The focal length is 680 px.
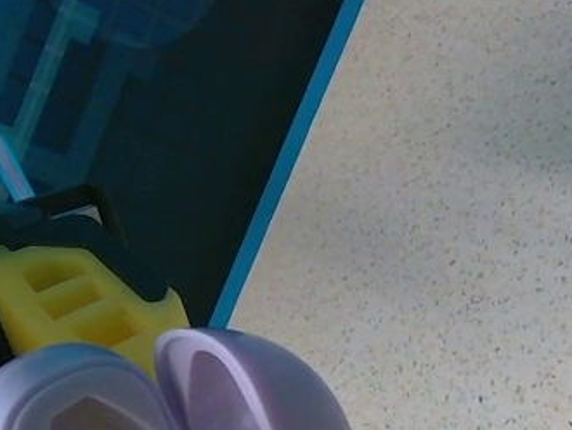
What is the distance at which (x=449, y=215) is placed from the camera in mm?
442

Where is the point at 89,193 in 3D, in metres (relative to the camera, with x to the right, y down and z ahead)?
(-0.051, -0.005, 0.189)

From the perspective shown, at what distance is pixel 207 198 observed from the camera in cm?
76.2

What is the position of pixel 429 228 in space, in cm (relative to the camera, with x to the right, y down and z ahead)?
(9.8, 0.9, 45.7)

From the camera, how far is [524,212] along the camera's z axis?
1.248 feet

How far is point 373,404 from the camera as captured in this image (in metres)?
0.44

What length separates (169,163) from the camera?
74.3cm

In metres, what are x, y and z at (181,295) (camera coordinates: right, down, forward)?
(-0.114, 0.090, 0.770)

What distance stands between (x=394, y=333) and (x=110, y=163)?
392 millimetres

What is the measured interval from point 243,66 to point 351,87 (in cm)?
14.8

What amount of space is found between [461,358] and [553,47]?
0.657 ft

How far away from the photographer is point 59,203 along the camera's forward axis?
18.0 centimetres

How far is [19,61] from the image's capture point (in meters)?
0.68

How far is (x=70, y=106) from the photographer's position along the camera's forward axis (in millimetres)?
702

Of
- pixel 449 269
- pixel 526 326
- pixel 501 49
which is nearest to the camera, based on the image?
pixel 526 326

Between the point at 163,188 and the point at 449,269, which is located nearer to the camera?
the point at 449,269

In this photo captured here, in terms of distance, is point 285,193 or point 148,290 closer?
point 148,290

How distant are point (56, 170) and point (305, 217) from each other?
0.836 feet

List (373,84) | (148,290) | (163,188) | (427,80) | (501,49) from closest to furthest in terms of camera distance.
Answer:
1. (148,290)
2. (501,49)
3. (427,80)
4. (373,84)
5. (163,188)

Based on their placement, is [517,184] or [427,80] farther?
[427,80]

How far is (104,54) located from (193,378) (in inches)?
25.87

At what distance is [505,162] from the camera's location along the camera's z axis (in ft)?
1.35
